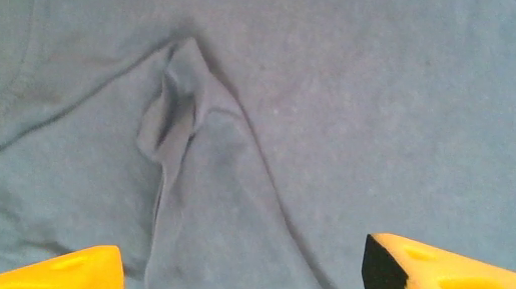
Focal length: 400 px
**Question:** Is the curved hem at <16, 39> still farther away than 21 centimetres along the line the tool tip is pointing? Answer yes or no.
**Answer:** No.

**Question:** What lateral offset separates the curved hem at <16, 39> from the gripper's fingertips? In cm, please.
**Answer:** 10.3 centimetres left.

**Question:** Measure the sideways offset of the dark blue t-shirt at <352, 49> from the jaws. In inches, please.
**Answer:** 2.2 inches right.

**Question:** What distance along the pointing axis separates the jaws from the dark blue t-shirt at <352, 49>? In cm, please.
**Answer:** 13.0 centimetres.

